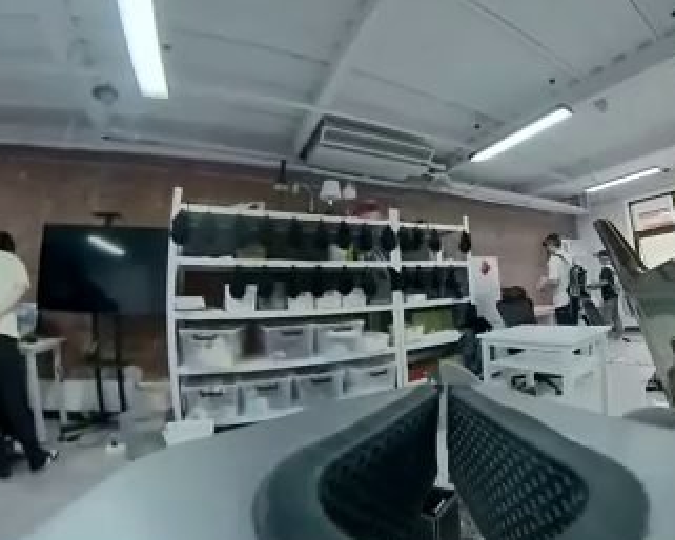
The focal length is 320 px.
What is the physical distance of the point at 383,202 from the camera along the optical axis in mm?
3751

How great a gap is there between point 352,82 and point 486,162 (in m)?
2.323

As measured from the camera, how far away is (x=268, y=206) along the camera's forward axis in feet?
10.002

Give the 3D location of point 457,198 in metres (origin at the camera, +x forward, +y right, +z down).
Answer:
(4.103, 1.637, -0.997)

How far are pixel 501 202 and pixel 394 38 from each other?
330.4 centimetres

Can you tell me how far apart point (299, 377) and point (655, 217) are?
5713 millimetres

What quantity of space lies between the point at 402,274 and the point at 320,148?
4.876 ft

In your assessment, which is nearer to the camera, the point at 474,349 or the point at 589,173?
the point at 474,349

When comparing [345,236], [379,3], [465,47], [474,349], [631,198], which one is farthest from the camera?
[631,198]

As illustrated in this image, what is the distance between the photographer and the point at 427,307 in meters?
3.361

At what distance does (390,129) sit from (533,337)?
7.731ft

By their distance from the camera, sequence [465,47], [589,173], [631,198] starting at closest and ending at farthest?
[465,47] < [589,173] < [631,198]

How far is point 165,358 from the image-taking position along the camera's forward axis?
2858 mm

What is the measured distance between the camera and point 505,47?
67.70 inches

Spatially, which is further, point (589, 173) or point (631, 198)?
point (631, 198)

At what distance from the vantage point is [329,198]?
2.956m

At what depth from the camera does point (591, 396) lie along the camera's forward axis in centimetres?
219.4

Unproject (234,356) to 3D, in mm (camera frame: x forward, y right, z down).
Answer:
(2606, -832, 684)

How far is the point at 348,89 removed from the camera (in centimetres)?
251.9

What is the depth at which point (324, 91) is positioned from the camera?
2.266m

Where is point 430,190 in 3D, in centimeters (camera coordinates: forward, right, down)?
(396.2, 118.9, -105.8)

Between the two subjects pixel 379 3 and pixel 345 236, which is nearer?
pixel 379 3

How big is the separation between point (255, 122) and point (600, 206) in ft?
18.409
